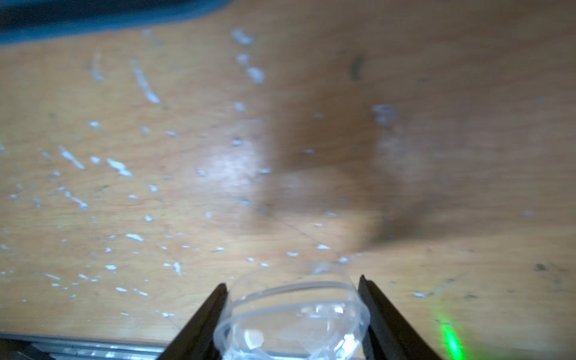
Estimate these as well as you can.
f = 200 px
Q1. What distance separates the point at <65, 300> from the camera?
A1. 18.7cm.

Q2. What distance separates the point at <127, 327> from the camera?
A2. 20.3cm.

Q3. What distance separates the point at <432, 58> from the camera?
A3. 6.2cm.

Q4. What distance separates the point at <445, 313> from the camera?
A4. 12.8cm.

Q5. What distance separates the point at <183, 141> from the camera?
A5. 8.6cm.

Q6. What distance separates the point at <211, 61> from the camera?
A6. 6.9cm.

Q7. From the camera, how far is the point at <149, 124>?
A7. 8.4cm.

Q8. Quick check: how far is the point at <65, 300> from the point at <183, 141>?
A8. 22.6cm.

